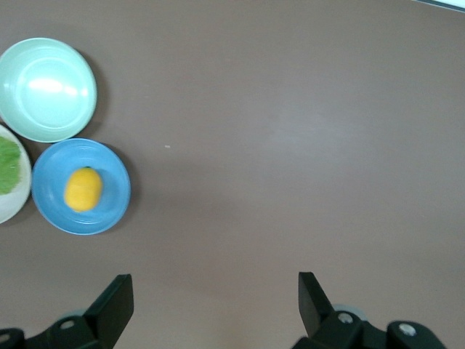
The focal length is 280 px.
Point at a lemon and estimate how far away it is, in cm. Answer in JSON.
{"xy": [82, 190], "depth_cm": 53.1}
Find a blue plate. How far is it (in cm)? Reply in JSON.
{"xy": [112, 208], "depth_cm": 58.3}
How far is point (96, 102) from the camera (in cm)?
57.1
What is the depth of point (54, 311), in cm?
62.6
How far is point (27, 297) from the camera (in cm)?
62.2
